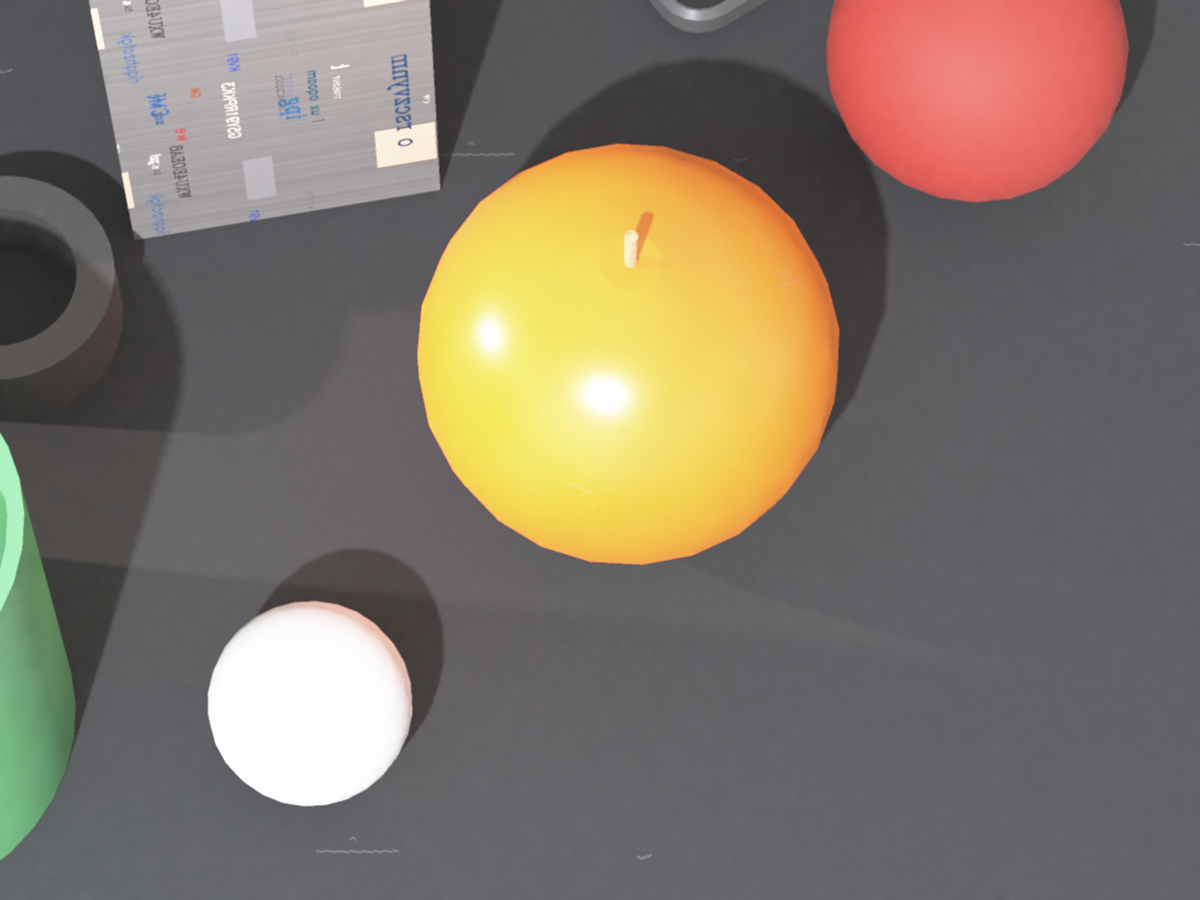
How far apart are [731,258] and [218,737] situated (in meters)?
0.136

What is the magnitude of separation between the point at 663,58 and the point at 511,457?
5.40 inches

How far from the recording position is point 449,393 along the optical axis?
0.843m

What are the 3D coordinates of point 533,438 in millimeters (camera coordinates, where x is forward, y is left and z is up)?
(831, 13, 2)

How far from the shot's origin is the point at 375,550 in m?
0.888

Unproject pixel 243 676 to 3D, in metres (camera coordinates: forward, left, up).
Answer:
(0.837, 0.069, -0.044)

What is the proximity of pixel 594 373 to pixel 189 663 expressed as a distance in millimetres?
112

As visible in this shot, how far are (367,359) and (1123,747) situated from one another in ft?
0.577

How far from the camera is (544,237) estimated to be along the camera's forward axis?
0.835 m

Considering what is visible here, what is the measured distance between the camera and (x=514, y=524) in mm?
856

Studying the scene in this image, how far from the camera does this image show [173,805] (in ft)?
2.832

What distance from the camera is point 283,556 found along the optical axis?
88.7 centimetres

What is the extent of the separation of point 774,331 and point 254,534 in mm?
124

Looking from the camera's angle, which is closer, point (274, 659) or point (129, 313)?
point (274, 659)

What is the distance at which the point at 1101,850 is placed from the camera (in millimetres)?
860

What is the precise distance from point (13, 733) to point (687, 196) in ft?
0.540

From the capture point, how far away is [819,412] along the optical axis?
0.850m

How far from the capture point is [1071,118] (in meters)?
0.886

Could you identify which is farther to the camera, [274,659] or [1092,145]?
[1092,145]

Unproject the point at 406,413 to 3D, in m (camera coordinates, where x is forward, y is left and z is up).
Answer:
(0.901, 0.040, 0.008)
